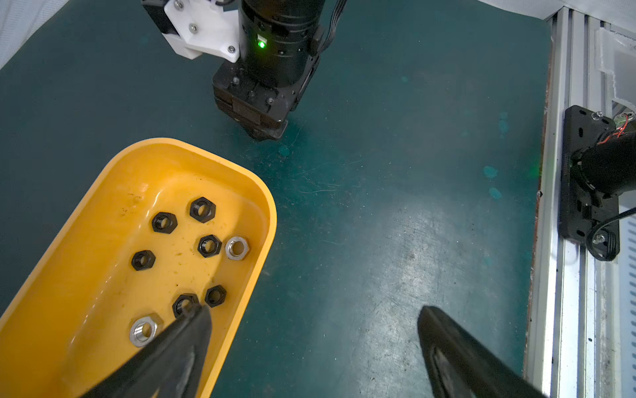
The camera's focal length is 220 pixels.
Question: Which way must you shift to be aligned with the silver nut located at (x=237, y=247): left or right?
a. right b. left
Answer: b.

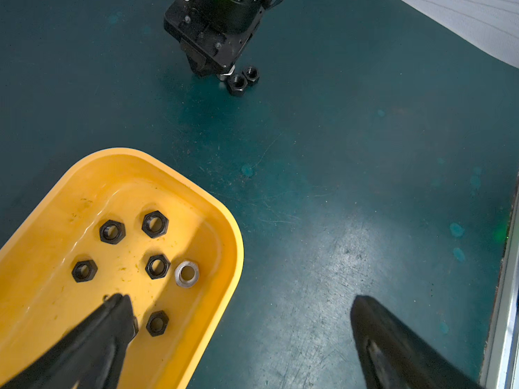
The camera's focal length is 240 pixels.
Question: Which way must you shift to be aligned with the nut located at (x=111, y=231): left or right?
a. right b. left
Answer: b.

